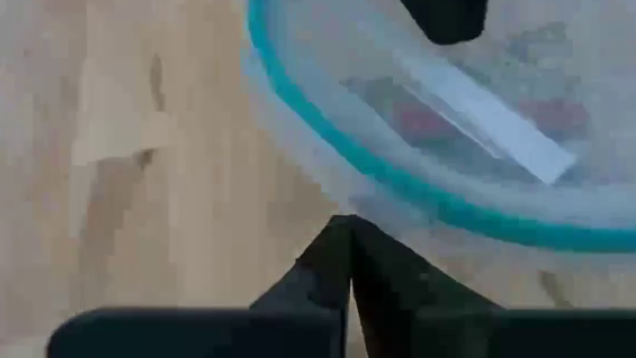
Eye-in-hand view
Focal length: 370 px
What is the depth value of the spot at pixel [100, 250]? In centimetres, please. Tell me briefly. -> The camera is separated from the spot at pixel [100, 250] by 15.2 centimetres.
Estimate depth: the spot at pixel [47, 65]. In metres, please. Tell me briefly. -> The range from the camera to the spot at pixel [47, 65] is 0.200 metres.
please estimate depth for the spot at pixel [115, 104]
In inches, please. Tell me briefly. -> The depth of the spot at pixel [115, 104] is 7.4 inches.
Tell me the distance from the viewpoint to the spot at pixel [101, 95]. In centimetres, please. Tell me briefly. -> From the lens, the spot at pixel [101, 95] is about 19.1 centimetres away.
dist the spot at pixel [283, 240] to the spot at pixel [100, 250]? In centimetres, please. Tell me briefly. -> The distance from the spot at pixel [283, 240] to the spot at pixel [100, 250] is 7.6 centimetres.
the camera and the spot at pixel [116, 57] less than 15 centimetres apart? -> no
